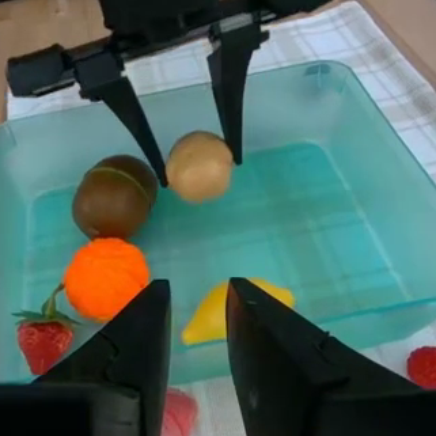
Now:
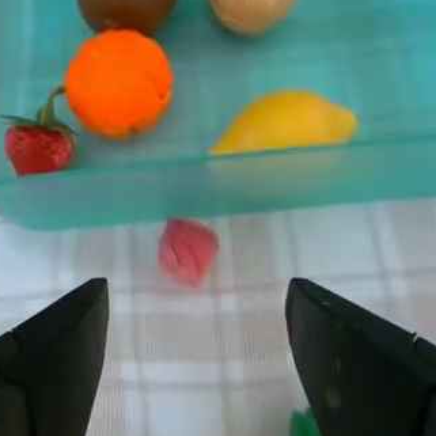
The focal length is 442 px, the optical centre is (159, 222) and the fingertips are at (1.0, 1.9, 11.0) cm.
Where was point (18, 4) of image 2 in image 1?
[22, 210]
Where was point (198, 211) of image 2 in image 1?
[178, 380]
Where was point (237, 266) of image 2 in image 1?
[215, 425]
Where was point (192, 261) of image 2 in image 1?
[177, 426]
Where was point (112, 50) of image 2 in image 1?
[100, 256]
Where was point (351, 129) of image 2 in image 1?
[291, 303]
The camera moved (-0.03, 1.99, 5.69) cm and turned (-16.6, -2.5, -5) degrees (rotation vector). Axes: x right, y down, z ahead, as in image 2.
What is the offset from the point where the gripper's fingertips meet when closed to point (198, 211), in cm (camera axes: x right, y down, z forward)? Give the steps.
In image 1: (178, 380)
Lens distortion: small
Corrected for the turn = (178, 380) rotated by (16.6, 2.5, 5) degrees = (188, 248)
Disparity in y = 248 − 211 = 37 px
Pixels from centre = 248 − 222 = 26 px
Depth = (focal length × move down − pixels from centre × move ahead) ÷ disparity = (442 × 1.99 − 26 × 5.69) ÷ 37 = (879.58 − 147.94) ÷ 37 = 731.64 ÷ 37 = 19.8 cm
Right of the camera = (x − centre x) × depth ÷ focal length = (198 − 159) × 19.8 ÷ 442 = 1.7 cm
Down from the camera = (y − centre y) × depth ÷ focal length = (211 − 222) × 19.8 ÷ 442 = -0.5 cm
Offset = (right, down, depth) − fingertips = (1.7, -0.5, 19.8) − (1.0, 1.9, 11.0) = (0.7, -2.4, 8.8) cm
Would closing now pinch that exact spot? no
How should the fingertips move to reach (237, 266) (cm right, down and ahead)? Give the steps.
In image 1: (215, 425)
Lens distortion: small
Corrected for the turn = (215, 425) rotated by (16.6, 2.5, 5) degrees = (218, 290)
Disparity in y = 290 − 266 = 24 px
Pixels from centre = 290 − 222 = 68 px
Depth = (focal length × move down − pixels from centre × move ahead) ÷ disparity = (442 × 1.99 − 68 × 5.69) ÷ 24 = (879.58 − 386.92) ÷ 24 = 492.66 ÷ 24 = 20.5 cm
Right of the camera = (x − centre x) × depth ÷ focal length = (237 − 159) × 20.5 ÷ 442 = 3.6 cm
Down from the camera = (y − centre y) × depth ÷ focal length = (266 − 222) × 20.5 ÷ 442 = 2.0 cm
Offset = (right, down, depth) − fingertips = (3.6, 2.0, 20.5) − (1.0, 1.9, 11.0) = (2.6, 0.1, 9.5) cm
Would closing now pinch that exact spot? no
